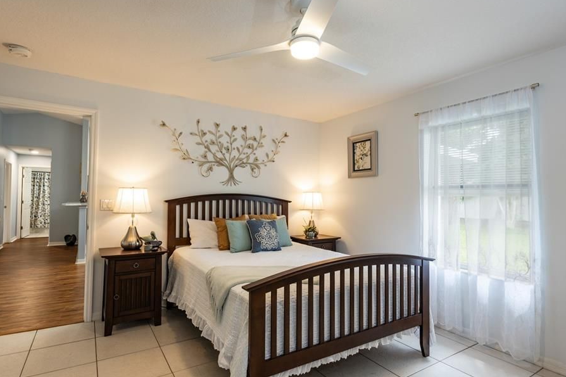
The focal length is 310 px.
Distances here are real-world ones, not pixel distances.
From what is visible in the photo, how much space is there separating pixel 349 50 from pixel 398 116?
4.78 feet

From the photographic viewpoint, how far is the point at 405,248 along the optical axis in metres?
3.63

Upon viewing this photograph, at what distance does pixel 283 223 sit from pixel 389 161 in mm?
1520

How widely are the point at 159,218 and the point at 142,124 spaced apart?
1113 millimetres

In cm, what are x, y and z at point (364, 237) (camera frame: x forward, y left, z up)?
(417, -109, -65)

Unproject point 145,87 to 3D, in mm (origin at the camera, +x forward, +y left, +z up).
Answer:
(3501, 1549, 1144)

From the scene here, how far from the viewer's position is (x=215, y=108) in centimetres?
407

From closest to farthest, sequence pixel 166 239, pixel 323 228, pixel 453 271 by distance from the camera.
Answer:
pixel 453 271 < pixel 166 239 < pixel 323 228

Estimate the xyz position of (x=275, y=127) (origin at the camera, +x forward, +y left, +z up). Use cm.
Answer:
(457, 12, 90)

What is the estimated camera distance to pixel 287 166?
15.3 feet

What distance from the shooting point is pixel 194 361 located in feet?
8.17

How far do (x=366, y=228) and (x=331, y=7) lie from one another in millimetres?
3061

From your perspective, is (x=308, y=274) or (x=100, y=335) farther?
(x=100, y=335)

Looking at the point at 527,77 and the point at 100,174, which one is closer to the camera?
the point at 527,77

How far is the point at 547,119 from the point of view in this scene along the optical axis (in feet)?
8.28

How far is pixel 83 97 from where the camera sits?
326cm

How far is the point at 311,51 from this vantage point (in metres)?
1.94

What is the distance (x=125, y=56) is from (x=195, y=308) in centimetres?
229

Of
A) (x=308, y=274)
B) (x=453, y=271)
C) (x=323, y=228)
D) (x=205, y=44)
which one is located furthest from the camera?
(x=323, y=228)

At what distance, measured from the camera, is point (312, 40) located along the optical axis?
186 centimetres

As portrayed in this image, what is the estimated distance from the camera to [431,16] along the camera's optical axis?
6.89ft

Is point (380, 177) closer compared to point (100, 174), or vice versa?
point (100, 174)

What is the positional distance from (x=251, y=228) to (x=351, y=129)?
2080 millimetres
